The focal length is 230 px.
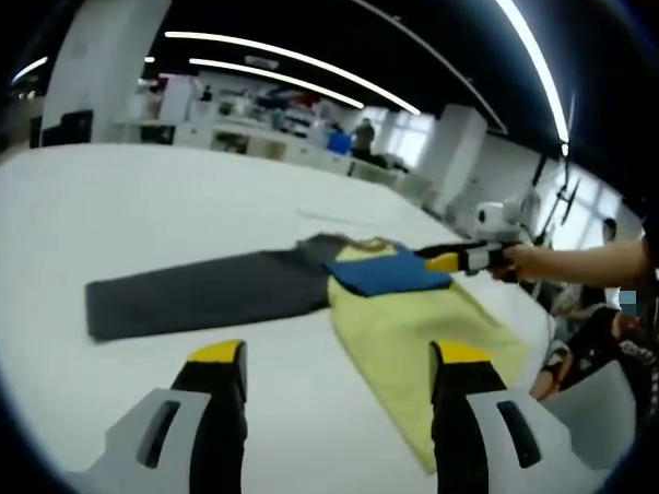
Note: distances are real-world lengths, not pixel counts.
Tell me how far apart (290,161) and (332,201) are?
70.54 inches

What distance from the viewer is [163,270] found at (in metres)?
0.241

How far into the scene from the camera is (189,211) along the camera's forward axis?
1.271ft

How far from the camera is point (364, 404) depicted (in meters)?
0.183

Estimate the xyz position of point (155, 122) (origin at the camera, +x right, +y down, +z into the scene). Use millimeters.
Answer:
(-1651, -1161, 1494)

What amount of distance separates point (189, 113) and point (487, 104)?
4404 mm

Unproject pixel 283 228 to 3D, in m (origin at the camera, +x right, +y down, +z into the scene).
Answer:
(-0.090, -0.035, 0.449)

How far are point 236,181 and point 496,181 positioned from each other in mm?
4806

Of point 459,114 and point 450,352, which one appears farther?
point 459,114

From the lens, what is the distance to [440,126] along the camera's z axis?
391.0cm

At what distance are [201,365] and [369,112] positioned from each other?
696.0 centimetres

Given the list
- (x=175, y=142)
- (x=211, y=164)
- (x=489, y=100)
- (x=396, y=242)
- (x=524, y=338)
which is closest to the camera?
(x=524, y=338)

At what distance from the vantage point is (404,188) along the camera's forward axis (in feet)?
8.749

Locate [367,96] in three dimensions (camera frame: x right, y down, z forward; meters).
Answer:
(1.014, -4.099, 5.332)

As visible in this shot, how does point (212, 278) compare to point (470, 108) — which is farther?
point (470, 108)

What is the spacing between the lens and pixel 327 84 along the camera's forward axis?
5.110m

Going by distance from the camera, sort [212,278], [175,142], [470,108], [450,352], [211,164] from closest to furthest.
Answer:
1. [450,352]
2. [212,278]
3. [211,164]
4. [175,142]
5. [470,108]

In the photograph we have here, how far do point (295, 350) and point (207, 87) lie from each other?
258.56 inches

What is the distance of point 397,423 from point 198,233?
1.246 ft

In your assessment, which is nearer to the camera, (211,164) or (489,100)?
(211,164)

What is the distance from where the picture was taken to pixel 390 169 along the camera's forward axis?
285.4cm

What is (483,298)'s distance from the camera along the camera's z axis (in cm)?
46.2

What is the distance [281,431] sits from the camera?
5.51 inches
